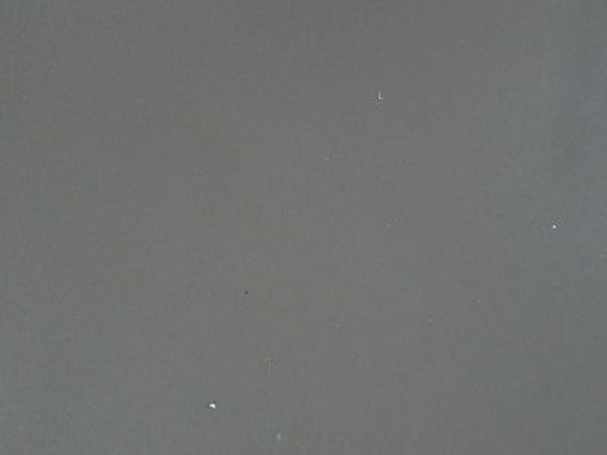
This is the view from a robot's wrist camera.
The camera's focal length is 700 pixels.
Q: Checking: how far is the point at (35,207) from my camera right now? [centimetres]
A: 35.9 cm
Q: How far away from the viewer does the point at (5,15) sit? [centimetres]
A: 35.2 cm
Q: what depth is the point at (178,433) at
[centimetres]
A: 36.8 cm
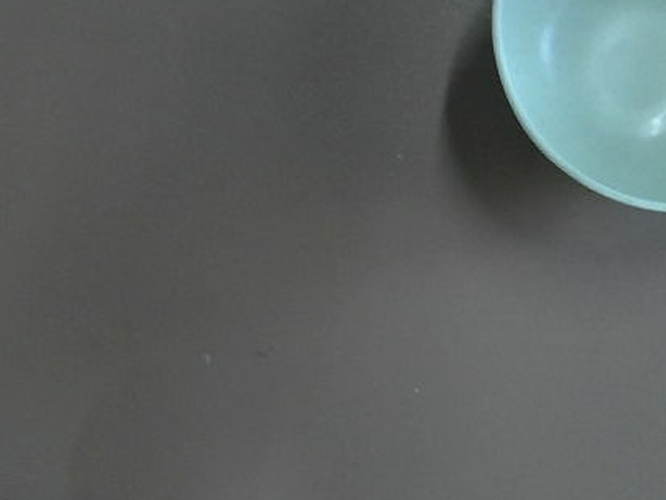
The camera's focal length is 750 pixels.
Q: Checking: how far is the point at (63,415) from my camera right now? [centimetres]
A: 33.1 cm
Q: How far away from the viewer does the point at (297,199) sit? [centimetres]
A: 32.3 cm
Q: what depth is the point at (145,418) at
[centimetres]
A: 32.9 cm
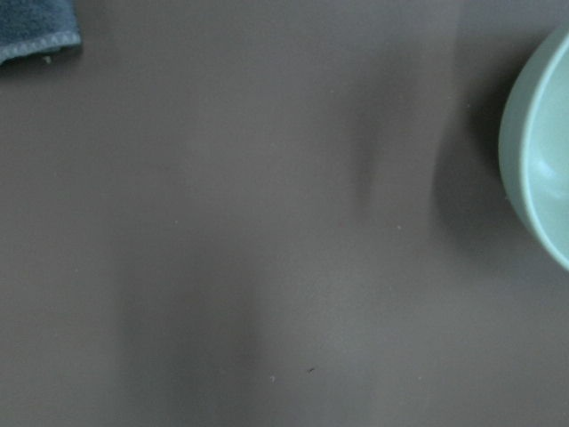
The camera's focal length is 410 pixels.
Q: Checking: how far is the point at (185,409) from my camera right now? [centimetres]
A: 25.5 cm
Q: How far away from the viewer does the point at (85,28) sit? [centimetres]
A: 19.7 cm
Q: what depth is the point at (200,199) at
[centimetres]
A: 22.0 cm
